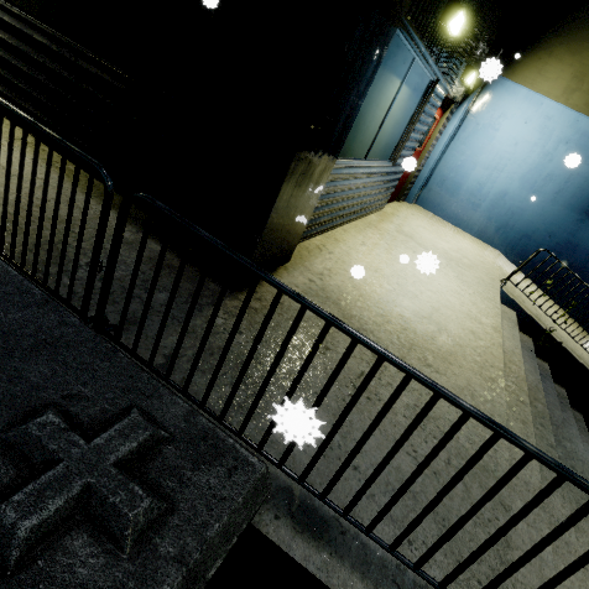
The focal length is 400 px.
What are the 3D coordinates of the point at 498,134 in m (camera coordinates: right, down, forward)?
(5.01, -3.94, 9.20)

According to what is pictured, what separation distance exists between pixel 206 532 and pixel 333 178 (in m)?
3.90

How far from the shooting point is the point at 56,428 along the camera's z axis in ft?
4.38

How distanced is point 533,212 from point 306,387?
9.26m

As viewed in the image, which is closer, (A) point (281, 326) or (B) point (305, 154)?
(B) point (305, 154)

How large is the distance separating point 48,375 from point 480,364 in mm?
3836

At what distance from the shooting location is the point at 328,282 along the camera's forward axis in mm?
4203

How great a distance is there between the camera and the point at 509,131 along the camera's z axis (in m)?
9.08

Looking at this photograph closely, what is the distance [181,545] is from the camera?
4.08ft

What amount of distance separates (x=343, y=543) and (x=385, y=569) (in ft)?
0.74

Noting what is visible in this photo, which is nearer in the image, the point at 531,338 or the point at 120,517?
the point at 120,517

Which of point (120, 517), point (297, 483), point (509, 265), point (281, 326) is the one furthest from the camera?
point (509, 265)

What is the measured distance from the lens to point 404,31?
12.9 feet

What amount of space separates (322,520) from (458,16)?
5.31 metres

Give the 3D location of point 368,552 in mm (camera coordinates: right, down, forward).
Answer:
(363, 1231, 1913)

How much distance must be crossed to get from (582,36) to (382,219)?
6.15 meters

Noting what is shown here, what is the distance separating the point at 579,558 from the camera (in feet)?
4.55

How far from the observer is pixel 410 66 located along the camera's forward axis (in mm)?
4886

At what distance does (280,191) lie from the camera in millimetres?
2996

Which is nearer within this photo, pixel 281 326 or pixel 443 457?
pixel 443 457

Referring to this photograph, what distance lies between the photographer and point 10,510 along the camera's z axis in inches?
43.9

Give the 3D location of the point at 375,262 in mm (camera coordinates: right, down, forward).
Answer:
(1131, -443, 5318)

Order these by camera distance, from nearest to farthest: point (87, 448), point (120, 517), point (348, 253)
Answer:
1. point (120, 517)
2. point (87, 448)
3. point (348, 253)
